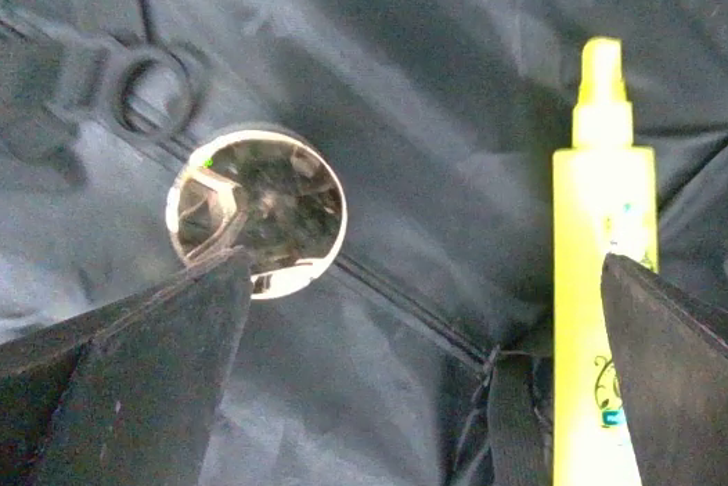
1. How much does the wrist need to advance for the fingertips to be even with the yellow-green spray bottle? [mm] Number only.
77
2. In order to align with the yellow-green spray bottle, should the arm translate left or right?
right
